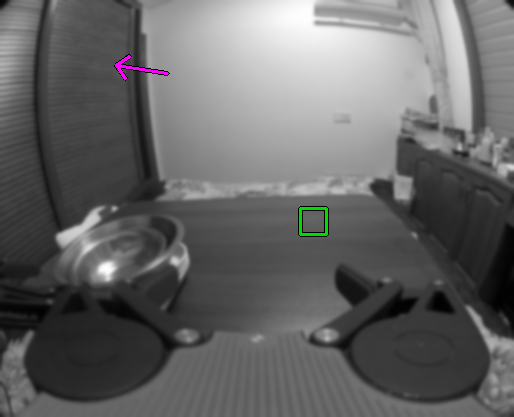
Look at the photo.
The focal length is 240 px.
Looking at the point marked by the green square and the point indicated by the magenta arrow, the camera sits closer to the point marked by the green square.
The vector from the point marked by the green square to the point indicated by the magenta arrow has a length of 136.4 cm.
